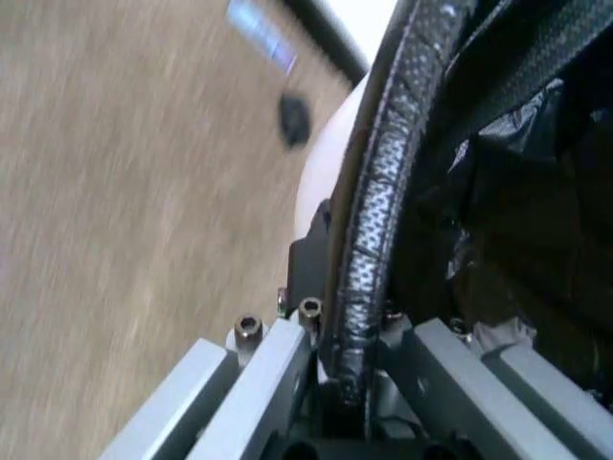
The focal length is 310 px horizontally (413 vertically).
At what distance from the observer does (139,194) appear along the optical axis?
33.2 centimetres

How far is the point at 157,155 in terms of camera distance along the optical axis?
0.348m

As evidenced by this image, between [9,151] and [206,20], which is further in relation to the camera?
[206,20]

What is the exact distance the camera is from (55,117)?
288 mm

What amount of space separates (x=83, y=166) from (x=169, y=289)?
0.124 m

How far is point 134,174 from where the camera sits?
0.330 m

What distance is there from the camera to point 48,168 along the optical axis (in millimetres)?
281

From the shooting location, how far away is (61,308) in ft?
0.915

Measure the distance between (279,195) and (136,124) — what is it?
0.644ft

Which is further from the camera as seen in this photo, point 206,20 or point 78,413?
point 206,20

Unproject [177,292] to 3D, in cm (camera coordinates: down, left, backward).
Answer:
(5.1, 14.6, -35.0)

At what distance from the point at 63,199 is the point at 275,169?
0.253 metres

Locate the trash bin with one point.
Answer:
(326,172)

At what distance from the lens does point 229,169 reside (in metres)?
0.409

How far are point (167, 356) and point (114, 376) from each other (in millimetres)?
51

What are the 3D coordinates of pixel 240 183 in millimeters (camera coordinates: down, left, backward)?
(-49, 88, -418)

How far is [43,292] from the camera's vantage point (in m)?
0.271

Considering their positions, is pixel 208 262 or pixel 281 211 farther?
pixel 281 211
